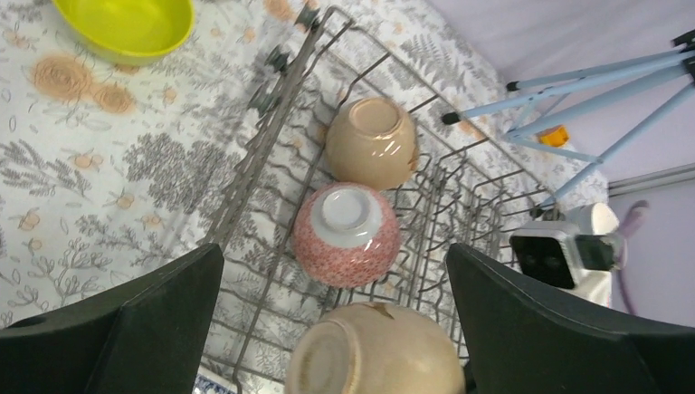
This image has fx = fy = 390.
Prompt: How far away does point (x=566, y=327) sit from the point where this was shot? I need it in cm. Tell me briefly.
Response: The depth of point (x=566, y=327) is 7.3 centimetres.

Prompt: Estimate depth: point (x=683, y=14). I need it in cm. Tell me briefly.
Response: Relative to the camera, point (x=683, y=14) sits at a depth of 60.2 centimetres.

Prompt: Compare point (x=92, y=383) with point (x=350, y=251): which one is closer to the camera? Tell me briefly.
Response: Of the two, point (x=92, y=383) and point (x=350, y=251), the one nearest the camera is point (x=92, y=383).

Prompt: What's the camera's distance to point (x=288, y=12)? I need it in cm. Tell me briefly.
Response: Seen from the camera, point (x=288, y=12) lies at a depth of 50.3 centimetres.

